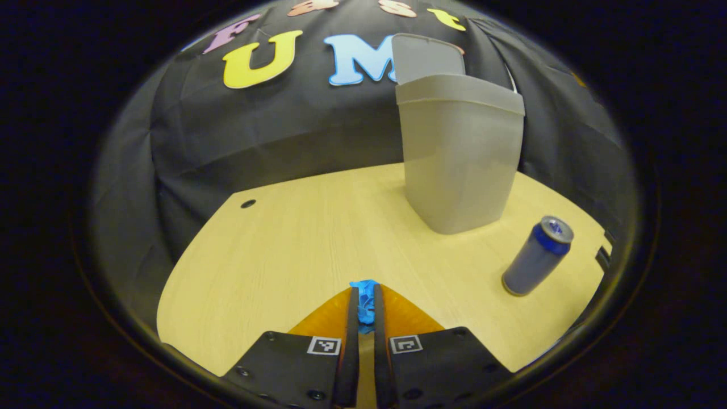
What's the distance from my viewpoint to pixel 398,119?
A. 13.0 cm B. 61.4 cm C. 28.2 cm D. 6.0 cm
B

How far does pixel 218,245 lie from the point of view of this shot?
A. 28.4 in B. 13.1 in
B

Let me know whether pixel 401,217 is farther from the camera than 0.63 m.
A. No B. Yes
A

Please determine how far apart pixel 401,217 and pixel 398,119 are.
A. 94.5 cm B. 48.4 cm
B

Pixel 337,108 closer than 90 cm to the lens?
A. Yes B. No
A

